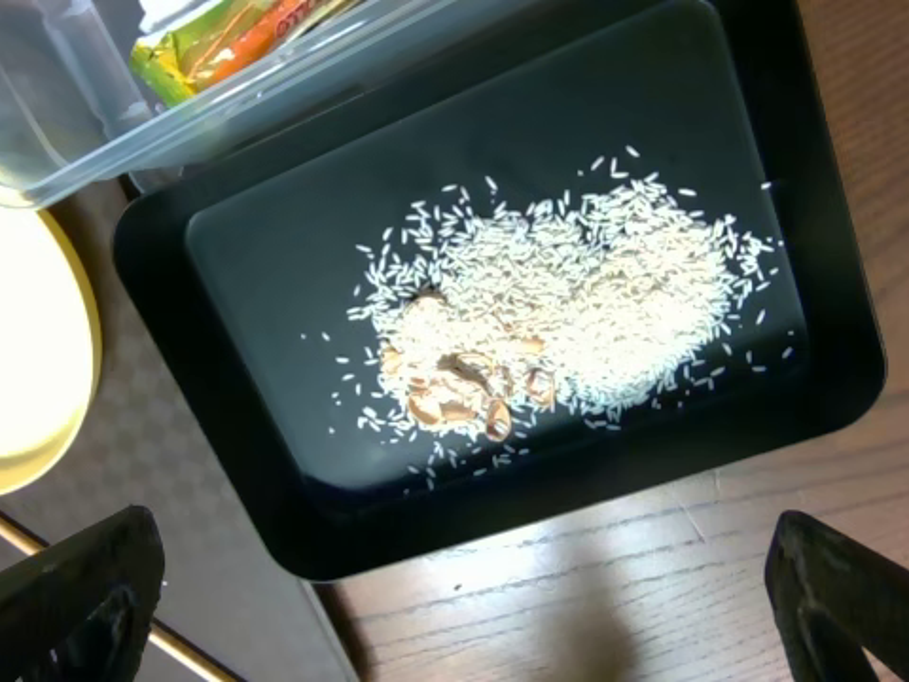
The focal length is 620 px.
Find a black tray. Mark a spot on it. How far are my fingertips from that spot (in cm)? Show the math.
Where the fingertips would meet: at (455, 564), depth ≈ 9.5 cm
Black tray: at (675, 76), depth ≈ 24.4 cm
Forward = object depth - fingertip depth = 24.4 - 9.5 = 14.9 cm
Right of the fingertips ≈ 8.7 cm
Down from the fingertips ≈ -13.9 cm
Total distance = sqrt(forward^2 + right^2 + down^2) = sqrt(14.9^2 + 8.7^2 + (-13.9)^2) = 22.2 cm
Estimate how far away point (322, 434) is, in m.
0.305
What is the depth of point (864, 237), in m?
0.256
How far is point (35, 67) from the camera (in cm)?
23.3
